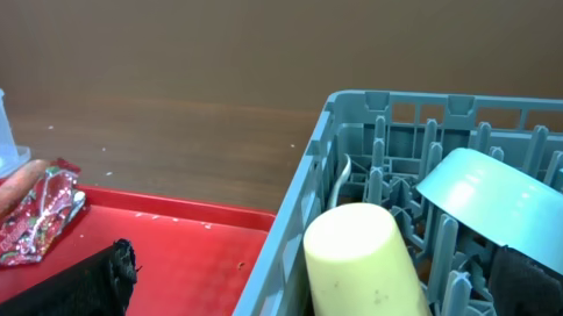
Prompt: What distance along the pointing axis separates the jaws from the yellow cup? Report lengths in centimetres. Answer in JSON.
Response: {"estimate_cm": 7.8}

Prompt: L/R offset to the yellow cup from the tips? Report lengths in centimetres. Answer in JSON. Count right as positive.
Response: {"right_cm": 2.9}

